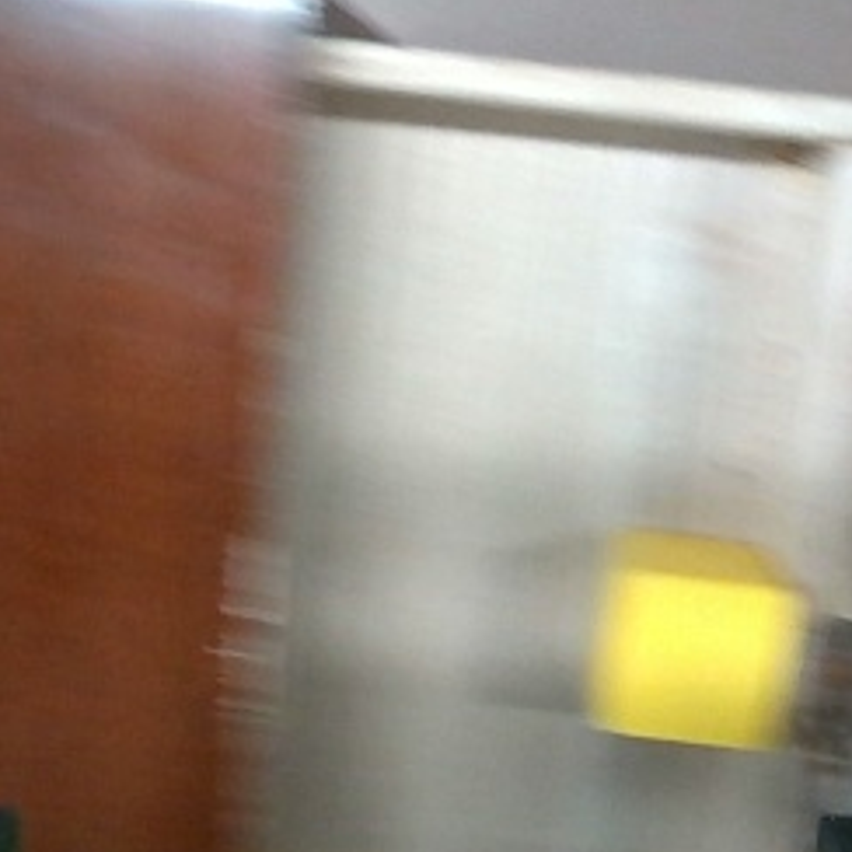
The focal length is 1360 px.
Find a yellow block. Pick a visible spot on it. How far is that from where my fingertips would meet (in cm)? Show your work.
Where the fingertips would meet: at (421, 844), depth ≈ 16.4 cm
Yellow block: at (700, 630), depth ≈ 38.1 cm
Ahead = object depth - fingertip depth = 38.1 - 16.4 = 21.7 cm
Right of the fingertips ≈ 6.5 cm
Down from the fingertips ≈ 2.1 cm
Distance = sqrt(ahead^2 + right^2 + down^2) = sqrt(21.7^2 + 6.5^2 + 2.1^2) = 22.7 cm
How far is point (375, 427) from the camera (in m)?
0.420
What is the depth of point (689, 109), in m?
0.374
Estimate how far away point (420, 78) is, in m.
0.371
